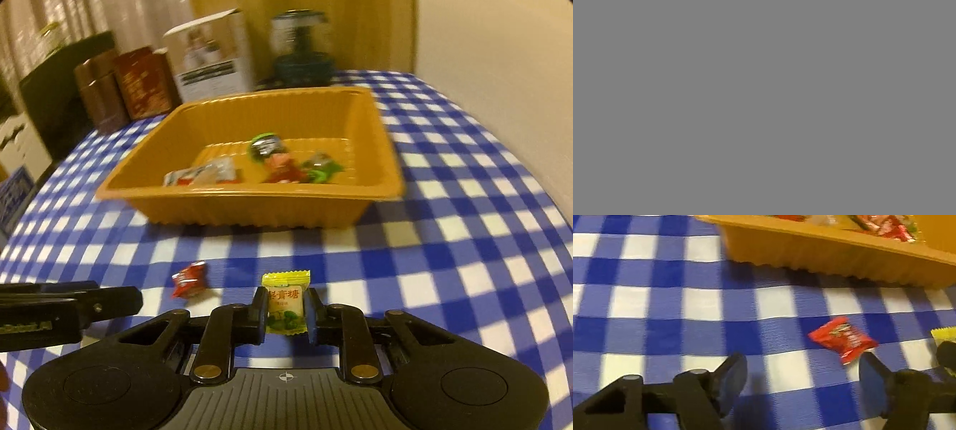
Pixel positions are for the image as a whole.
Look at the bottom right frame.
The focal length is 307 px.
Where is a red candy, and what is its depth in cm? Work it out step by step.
Location: (842, 338)
Opposite edges: (834, 351), (854, 326)
Size in pixels = sqrt((854 - 834)**2 + (351 - 326)**2) = 32 px
True size ~ 2.3 cm
Distance = focal length * true size / size in pixels = 307 * 2.3 / 32 = 22.1 cm
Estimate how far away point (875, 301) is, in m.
0.26
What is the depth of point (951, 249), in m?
0.30
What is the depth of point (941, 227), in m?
0.32
